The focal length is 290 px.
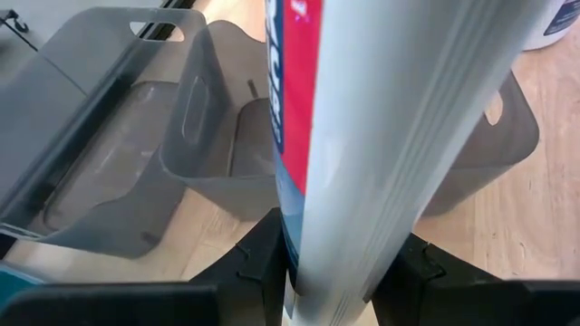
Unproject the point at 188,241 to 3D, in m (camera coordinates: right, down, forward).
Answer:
(-0.079, 0.057, 0.224)

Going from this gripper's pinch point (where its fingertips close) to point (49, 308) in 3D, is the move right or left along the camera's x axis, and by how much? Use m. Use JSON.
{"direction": "left", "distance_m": 0.040}

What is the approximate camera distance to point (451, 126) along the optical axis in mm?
43

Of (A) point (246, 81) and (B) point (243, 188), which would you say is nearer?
(B) point (243, 188)

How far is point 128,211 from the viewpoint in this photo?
0.613 feet

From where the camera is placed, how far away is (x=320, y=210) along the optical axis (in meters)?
0.057

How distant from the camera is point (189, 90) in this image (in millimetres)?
204

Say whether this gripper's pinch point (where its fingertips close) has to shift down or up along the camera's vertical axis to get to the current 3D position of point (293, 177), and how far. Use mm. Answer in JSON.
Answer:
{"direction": "up", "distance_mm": 17}

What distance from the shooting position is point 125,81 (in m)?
0.311

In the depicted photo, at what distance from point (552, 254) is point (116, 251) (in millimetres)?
284

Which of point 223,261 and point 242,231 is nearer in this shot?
point 223,261

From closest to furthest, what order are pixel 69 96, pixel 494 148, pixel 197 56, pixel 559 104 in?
1. pixel 494 148
2. pixel 197 56
3. pixel 559 104
4. pixel 69 96

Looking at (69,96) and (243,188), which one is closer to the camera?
(243,188)

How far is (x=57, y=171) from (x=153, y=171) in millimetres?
129

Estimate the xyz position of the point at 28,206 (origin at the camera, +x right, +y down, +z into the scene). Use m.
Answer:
(-0.215, 0.033, 0.236)

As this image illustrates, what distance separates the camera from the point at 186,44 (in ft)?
0.846

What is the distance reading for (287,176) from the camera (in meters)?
0.061

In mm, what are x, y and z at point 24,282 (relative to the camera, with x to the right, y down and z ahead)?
(-144, 62, 156)

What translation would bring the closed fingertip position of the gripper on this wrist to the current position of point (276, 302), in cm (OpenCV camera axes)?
(-1.4, 1.6, -3.3)

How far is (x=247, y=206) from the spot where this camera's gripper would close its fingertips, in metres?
0.093

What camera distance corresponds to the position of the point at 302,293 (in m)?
0.081

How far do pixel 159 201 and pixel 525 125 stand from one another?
22.4 cm

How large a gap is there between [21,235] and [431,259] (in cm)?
20.5

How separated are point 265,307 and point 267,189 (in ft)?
0.343

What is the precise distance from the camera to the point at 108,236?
0.183 metres

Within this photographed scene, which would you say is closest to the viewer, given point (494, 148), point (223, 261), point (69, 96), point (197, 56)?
point (223, 261)

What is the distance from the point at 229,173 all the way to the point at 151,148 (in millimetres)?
88
